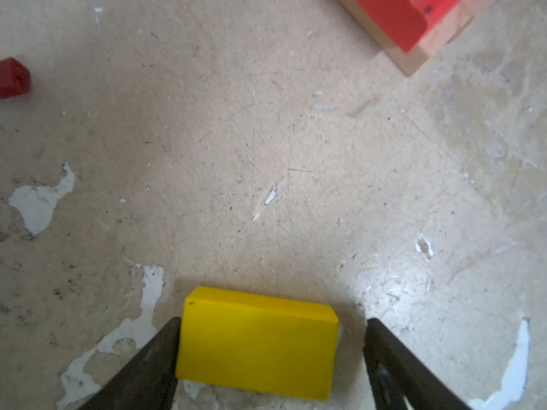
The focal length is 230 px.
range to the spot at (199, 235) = 10 centimetres.
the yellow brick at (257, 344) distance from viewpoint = 8 centimetres.
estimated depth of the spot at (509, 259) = 10 centimetres.
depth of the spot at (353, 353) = 10 centimetres.
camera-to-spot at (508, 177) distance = 10 centimetres.
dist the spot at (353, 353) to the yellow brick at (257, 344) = 5 centimetres.
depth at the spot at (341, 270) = 10 centimetres.
